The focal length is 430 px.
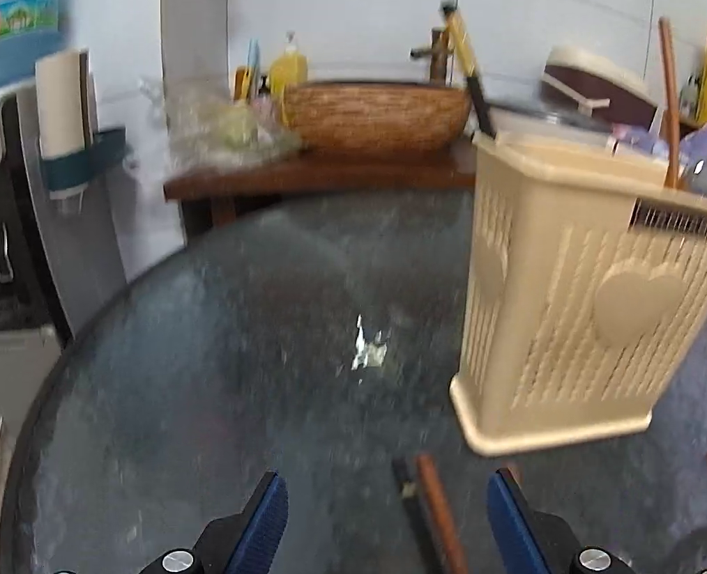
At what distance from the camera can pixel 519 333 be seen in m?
0.175

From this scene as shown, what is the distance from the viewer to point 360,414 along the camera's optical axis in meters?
0.246

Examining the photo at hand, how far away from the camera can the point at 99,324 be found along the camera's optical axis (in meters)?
0.338

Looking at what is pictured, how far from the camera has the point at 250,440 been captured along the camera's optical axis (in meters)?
0.229

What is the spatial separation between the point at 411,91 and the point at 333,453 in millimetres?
651

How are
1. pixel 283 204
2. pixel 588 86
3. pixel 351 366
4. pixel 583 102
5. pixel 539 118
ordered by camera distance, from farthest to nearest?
pixel 588 86
pixel 583 102
pixel 539 118
pixel 283 204
pixel 351 366

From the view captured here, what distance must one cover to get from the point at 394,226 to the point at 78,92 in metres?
0.533

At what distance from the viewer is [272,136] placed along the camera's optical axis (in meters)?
0.788

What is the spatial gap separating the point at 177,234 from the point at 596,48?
1.212 metres

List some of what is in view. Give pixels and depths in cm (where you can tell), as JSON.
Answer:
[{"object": "woven basin", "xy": [377, 115], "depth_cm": 71.0}, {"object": "cream slotted utensil holder", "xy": [593, 289], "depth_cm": 16.2}, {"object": "black-and-yellow chopstick", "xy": [470, 74], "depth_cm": 18.0}, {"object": "round glass table", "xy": [222, 386]}, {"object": "black chopstick", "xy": [424, 526], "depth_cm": 17.8}]

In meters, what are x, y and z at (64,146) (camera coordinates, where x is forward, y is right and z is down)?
(0.536, -0.451, -0.242)

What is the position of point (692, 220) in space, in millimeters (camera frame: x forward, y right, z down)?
(144, 146, -38)

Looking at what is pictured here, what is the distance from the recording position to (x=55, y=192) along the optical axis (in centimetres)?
56.6

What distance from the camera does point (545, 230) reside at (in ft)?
0.483

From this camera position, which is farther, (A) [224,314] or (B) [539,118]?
(B) [539,118]

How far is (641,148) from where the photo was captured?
0.693 meters

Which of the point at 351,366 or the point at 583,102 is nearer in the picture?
the point at 351,366

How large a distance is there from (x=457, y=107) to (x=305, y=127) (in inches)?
11.36
